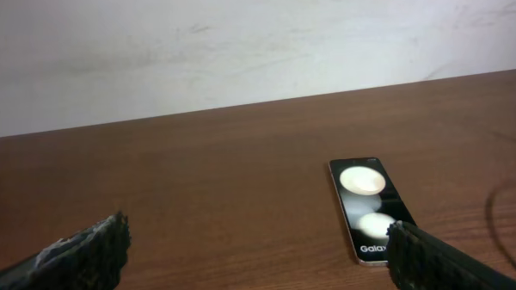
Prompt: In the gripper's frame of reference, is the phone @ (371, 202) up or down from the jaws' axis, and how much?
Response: down 5.6 inches

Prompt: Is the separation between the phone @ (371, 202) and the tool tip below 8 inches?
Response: no

